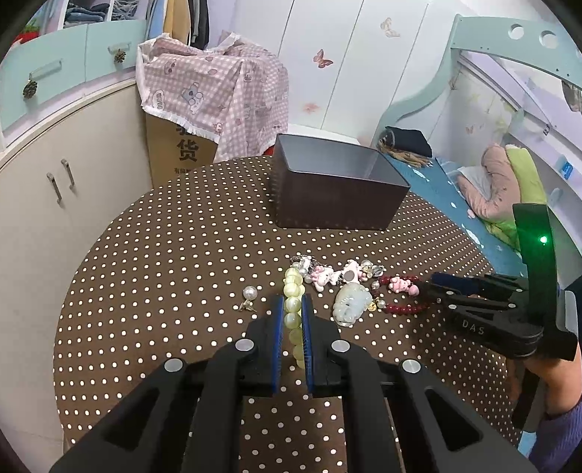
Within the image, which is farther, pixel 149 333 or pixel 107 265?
pixel 107 265

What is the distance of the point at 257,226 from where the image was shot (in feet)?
0.785

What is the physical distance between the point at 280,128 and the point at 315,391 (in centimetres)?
134.2

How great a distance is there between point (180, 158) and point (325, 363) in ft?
3.417

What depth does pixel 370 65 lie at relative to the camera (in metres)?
1.121

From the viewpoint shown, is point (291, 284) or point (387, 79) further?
point (387, 79)

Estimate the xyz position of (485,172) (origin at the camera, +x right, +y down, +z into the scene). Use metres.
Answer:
(1.273, -0.436, 1.072)

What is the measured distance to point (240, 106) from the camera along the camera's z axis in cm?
69.2

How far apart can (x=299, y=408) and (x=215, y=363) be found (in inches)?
3.85

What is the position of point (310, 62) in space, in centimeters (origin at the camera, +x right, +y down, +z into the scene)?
(12.1, -110.5, 115.1)

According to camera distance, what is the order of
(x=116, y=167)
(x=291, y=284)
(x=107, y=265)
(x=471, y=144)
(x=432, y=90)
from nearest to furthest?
(x=291, y=284) < (x=107, y=265) < (x=116, y=167) < (x=432, y=90) < (x=471, y=144)

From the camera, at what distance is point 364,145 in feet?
5.053

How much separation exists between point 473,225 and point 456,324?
4.038 feet

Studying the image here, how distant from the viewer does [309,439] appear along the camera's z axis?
4.27 inches

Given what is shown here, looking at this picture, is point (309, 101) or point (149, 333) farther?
point (309, 101)

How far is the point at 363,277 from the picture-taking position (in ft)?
0.693

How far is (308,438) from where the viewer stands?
4.29 inches

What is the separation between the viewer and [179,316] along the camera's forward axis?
15.4 cm

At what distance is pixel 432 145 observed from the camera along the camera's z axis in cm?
143.9

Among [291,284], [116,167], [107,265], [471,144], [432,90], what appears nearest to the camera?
[291,284]

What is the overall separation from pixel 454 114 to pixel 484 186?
613 mm

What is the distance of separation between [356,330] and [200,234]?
0.169 meters

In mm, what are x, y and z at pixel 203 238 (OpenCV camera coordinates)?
(-85, 1, 213)
